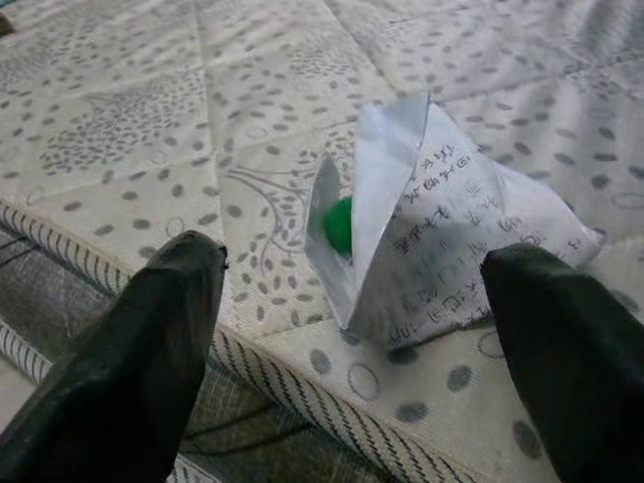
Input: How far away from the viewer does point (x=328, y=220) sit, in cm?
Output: 13.5 centimeters
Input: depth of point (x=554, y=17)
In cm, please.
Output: 25.6 centimeters
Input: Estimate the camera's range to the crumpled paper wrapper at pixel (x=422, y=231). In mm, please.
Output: 117 millimeters
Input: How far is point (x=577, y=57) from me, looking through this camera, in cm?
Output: 22.1 centimeters
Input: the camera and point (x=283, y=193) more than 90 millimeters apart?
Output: yes
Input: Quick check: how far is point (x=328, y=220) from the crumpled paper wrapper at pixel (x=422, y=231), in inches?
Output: 1.3 inches
